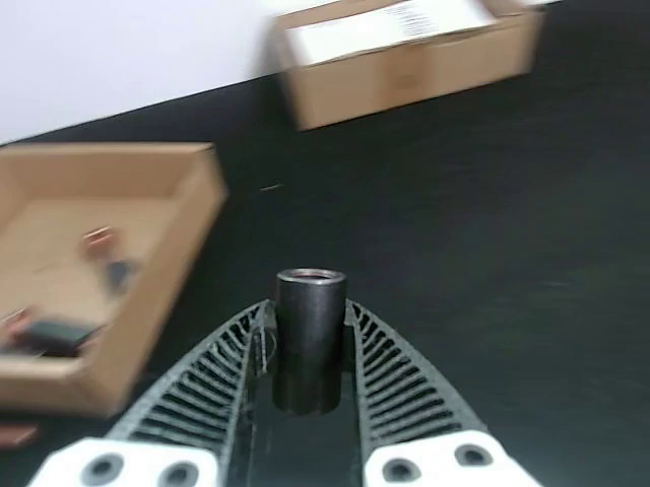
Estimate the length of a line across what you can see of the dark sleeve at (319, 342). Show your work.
Physical span ≈ 1.9 cm
Edges: (276, 341), (343, 343)
Span in pixels = √((343 − 276)² + (343 − 341)²) = 67 px
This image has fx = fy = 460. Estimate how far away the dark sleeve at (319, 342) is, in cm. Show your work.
Depth = focal length × physical span ÷ span in pixels = 460 × 1.9 ÷ 67 = 13.0 cm
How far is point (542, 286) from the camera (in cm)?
23.5
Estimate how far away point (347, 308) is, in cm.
13.6
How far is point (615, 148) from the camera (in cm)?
30.0
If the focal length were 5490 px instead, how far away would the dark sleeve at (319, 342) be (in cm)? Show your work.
Depth = focal length × physical span ÷ span in pixels = 5490 × 1.9 ÷ 67 = 155.7 cm
